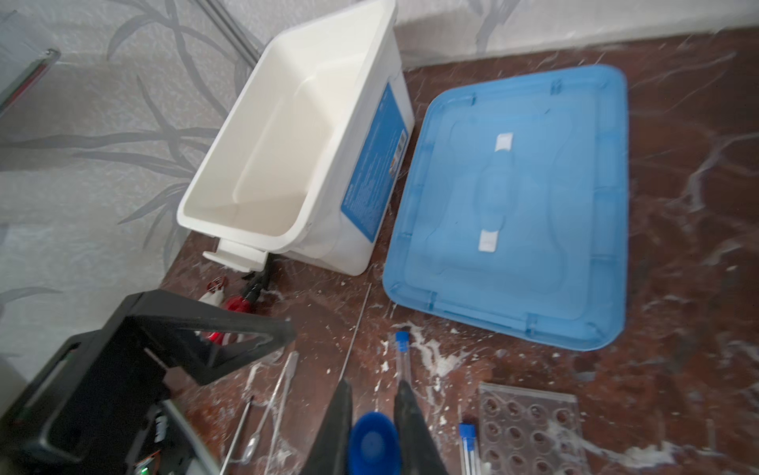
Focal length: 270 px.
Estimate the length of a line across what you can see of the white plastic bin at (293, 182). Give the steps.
Real span ~ 26.2 cm
Edge pixels: (233, 107), (400, 162)
Span in pixels = sqrt((400 - 233)**2 + (162 - 107)**2) = 176 px
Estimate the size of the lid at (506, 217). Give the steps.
Real span ~ 34.0 cm
Edge pixels: (502, 332), (512, 78)
Span in pixels = sqrt((512 - 502)**2 + (332 - 78)**2) = 254 px
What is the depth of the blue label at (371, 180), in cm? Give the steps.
Real span ~ 17.7 cm
Edge pixels: (356, 226), (397, 106)
Span in pixels = sqrt((397 - 356)**2 + (226 - 106)**2) = 127 px
Depth = focal length * real span / span in pixels = 270 * 17.7 / 127 = 37.6 cm
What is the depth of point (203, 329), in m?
0.144
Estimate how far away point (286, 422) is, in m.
0.363
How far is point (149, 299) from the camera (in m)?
0.145
